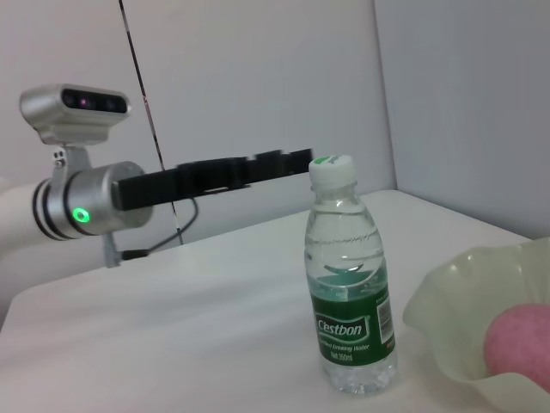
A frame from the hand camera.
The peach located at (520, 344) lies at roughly 13.4 inches from the camera.
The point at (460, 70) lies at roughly 26.1 inches from the camera.
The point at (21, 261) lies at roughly 29.2 inches from the camera.
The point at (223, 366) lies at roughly 18.4 inches from the camera.
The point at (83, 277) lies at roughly 28.9 inches from the camera.
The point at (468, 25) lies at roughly 24.8 inches from the camera.
